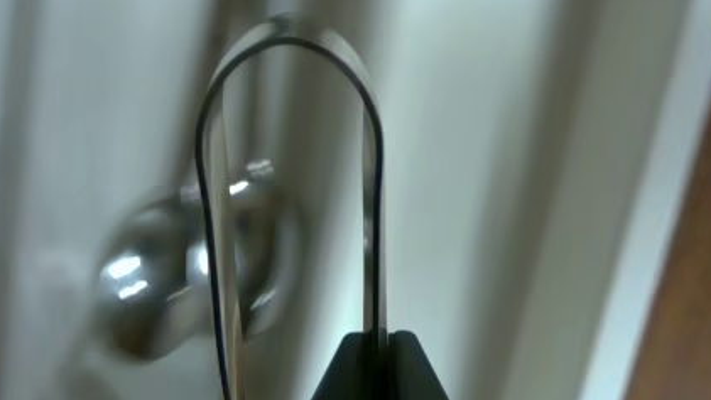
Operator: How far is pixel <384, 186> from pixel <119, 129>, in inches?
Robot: Close to 4 inches.
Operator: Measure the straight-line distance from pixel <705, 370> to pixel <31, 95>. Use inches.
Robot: Approximately 13 inches.
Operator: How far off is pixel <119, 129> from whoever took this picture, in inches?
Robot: That's 9 inches.
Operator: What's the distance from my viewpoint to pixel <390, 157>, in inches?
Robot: 9 inches from the camera.
